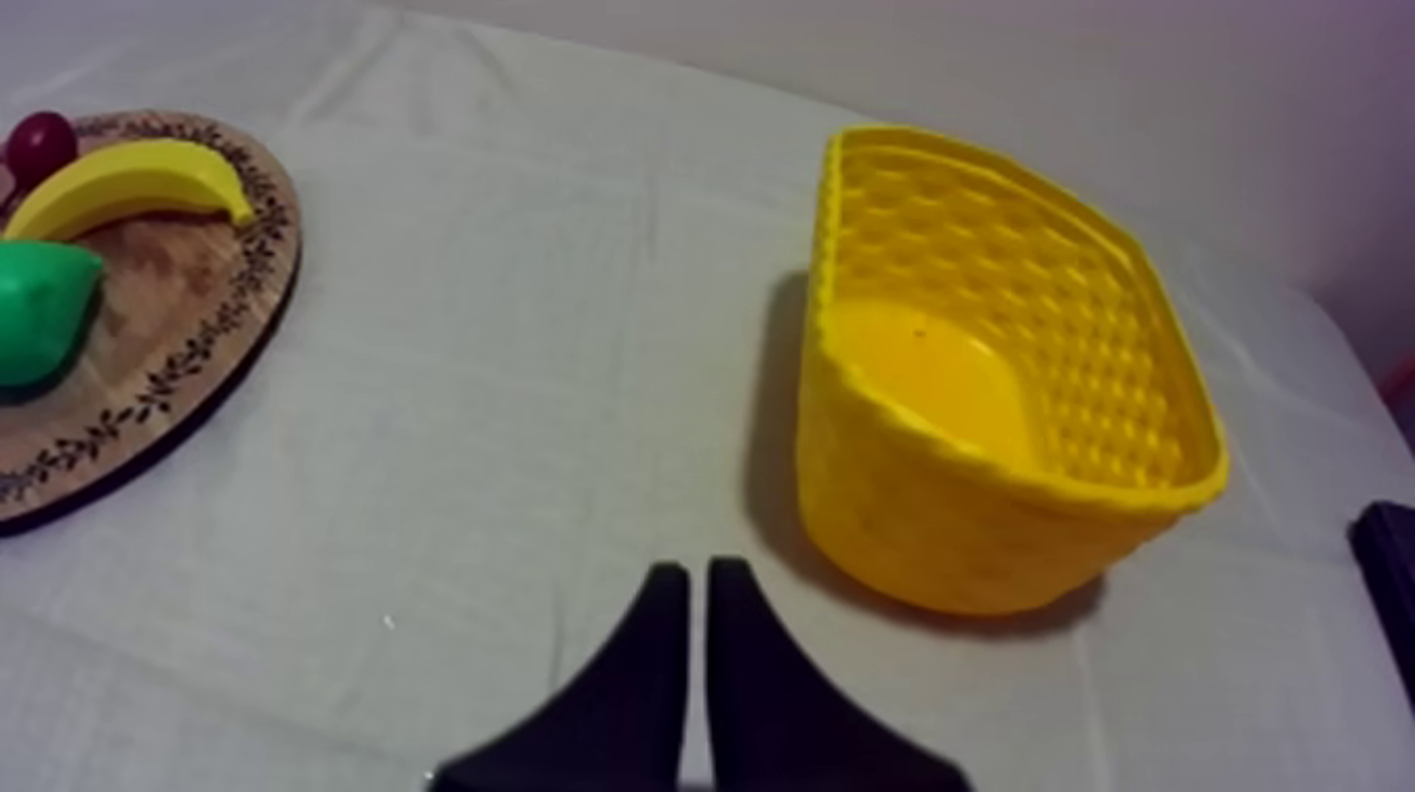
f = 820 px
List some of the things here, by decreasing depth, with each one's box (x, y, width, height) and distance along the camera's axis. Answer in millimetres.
yellow plastic basket: [796, 126, 432, 489], 423 mm
yellow toy banana: [4, 139, 251, 101], 317 mm
round wooden plate: [0, 112, 301, 421], 311 mm
green toy pepper: [0, 242, 101, 146], 247 mm

